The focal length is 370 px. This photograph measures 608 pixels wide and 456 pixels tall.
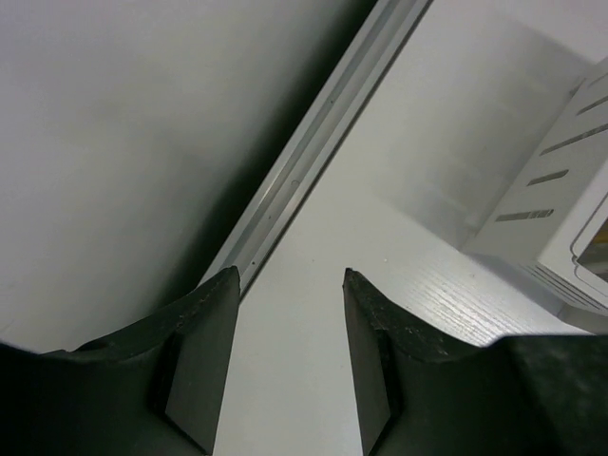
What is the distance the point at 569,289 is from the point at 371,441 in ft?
0.647

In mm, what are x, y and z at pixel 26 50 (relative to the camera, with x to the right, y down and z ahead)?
(-116, -74, 153)

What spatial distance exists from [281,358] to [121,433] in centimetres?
28.8

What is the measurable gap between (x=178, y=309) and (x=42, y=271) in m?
0.185

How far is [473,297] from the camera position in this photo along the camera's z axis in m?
0.323

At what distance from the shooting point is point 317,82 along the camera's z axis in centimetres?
40.9

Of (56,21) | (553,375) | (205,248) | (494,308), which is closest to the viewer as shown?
(553,375)

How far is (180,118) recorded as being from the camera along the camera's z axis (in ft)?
0.890

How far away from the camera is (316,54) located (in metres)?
0.397

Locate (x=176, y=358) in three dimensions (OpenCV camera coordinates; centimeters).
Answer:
(-2.8, 2.8, 8.0)

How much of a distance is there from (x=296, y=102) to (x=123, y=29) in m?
0.237

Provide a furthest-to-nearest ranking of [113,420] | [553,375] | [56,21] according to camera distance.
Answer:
[56,21] → [113,420] → [553,375]

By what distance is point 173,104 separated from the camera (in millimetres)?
255

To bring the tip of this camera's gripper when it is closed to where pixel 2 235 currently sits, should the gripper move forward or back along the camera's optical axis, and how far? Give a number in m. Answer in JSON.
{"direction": "forward", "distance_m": 0.043}

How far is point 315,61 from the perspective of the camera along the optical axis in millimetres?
399

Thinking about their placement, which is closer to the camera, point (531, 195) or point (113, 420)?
point (113, 420)

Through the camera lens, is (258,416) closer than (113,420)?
No

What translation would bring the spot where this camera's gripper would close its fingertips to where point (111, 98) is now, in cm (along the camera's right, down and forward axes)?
(-10.3, -9.1, 5.7)

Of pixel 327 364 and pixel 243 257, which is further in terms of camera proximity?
pixel 243 257

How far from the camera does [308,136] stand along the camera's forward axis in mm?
365

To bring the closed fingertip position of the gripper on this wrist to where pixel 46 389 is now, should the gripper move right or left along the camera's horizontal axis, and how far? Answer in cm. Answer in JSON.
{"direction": "left", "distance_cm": 2.6}

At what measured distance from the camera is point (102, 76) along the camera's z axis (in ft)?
0.631

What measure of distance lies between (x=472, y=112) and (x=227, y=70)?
0.213 metres

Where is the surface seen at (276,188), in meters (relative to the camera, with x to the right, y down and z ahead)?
(-0.030, -0.039, 0.361)

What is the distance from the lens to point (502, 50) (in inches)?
12.86

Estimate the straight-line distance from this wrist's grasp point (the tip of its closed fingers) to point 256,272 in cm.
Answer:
20.4

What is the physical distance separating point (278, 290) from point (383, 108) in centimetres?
19.0
